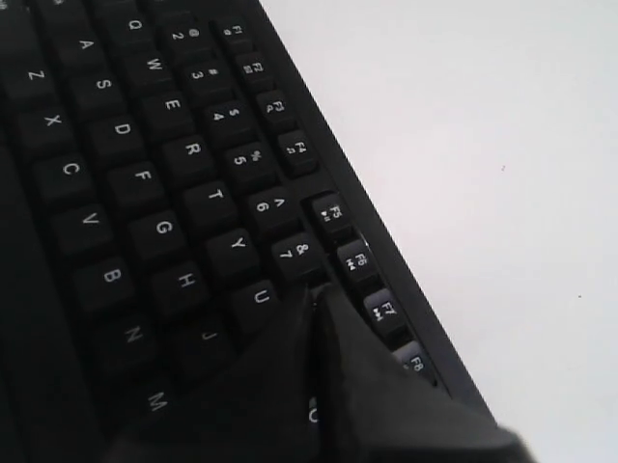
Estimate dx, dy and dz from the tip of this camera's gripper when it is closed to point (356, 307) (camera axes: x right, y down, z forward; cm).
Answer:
(1.5, -0.2, 3.8)

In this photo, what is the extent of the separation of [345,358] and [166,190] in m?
0.100

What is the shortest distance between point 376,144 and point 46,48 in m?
0.135

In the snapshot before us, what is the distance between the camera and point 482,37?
272mm

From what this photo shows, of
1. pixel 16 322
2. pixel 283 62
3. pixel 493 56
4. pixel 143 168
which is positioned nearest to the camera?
pixel 16 322

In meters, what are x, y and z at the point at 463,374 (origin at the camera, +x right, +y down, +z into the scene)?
(0.051, 0.054, 0.159)

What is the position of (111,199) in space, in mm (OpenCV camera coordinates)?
(-62, -4, 150)

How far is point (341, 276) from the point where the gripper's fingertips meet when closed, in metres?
0.044

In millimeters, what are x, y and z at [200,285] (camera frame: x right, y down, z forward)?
(-33, 23, 146)

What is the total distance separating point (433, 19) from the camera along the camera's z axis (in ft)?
0.871

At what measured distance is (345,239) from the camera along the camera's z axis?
16.7cm

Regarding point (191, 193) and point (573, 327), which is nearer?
point (191, 193)

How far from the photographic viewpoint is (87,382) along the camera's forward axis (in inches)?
5.05

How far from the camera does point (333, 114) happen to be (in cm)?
21.8

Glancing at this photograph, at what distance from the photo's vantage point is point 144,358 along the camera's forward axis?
0.134 meters

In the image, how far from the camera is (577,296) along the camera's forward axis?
21.6 cm

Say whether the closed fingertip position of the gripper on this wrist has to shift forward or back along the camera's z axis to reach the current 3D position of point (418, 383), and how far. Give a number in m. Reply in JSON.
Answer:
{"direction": "back", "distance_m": 0.047}

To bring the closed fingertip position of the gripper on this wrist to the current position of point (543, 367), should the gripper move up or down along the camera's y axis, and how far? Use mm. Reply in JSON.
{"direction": "down", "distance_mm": 30}

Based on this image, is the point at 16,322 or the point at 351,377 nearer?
the point at 351,377

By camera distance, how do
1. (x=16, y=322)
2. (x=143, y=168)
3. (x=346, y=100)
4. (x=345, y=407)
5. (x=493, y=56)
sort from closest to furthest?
(x=345, y=407) < (x=16, y=322) < (x=143, y=168) < (x=346, y=100) < (x=493, y=56)

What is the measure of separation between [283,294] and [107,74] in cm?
9.8

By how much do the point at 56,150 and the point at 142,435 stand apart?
0.412ft

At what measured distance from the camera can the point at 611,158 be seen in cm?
26.2

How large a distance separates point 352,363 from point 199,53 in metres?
0.143

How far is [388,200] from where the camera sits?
20.7 cm

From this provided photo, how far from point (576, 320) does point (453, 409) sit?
177 millimetres

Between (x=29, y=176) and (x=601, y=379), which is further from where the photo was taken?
(x=601, y=379)
